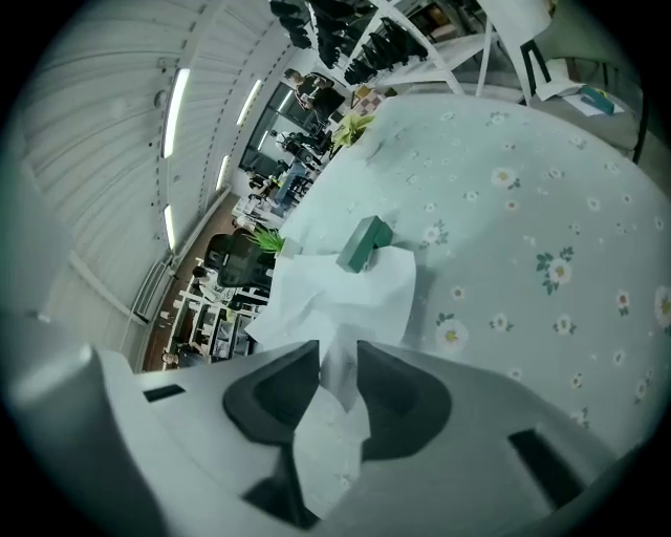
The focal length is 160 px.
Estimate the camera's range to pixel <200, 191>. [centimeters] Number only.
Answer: 369.8
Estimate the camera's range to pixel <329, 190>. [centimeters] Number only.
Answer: 37.3
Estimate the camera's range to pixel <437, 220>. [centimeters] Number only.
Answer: 12.6
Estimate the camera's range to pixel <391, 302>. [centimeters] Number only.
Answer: 13.1
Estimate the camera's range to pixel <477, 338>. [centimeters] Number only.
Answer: 7.4
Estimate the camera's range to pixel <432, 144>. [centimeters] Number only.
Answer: 15.4
